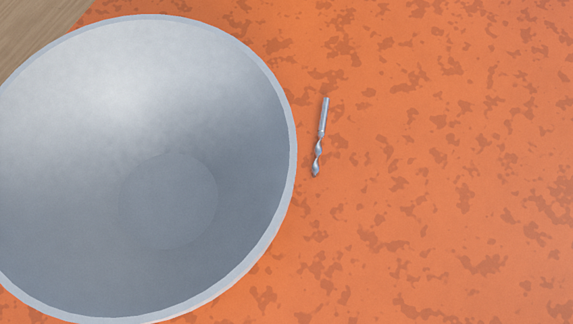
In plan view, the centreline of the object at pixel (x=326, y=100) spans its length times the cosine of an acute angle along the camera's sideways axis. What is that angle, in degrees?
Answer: 80 degrees.
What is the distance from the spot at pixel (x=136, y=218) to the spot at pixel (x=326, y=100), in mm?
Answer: 153 millimetres.
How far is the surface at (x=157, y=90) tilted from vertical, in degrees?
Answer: 38 degrees.
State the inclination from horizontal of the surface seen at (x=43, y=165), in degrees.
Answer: 58 degrees.
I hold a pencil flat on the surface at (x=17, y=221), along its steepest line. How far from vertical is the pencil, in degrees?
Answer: 22 degrees.
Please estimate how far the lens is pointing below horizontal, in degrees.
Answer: 68 degrees.
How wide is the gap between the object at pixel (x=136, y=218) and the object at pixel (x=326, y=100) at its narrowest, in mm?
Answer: 41 millimetres.
